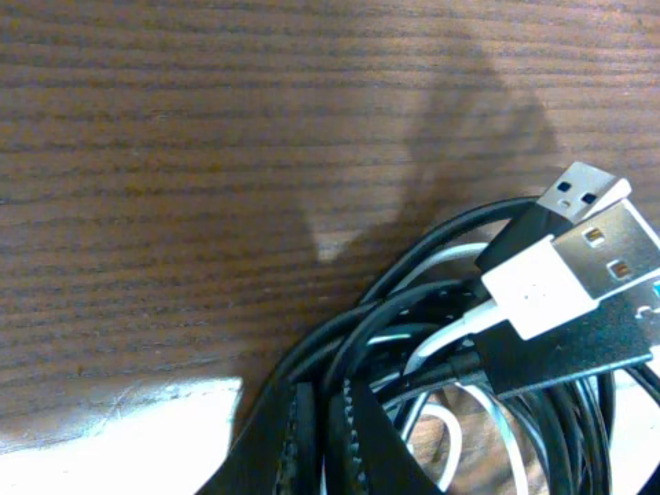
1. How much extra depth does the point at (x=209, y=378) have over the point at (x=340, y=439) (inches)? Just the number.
1.0
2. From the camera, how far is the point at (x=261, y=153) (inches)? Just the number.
3.6
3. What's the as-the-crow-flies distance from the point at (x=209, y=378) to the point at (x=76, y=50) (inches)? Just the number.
2.7
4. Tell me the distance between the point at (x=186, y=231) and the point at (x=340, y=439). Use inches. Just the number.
1.9
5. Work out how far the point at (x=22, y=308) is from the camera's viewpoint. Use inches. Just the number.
3.2
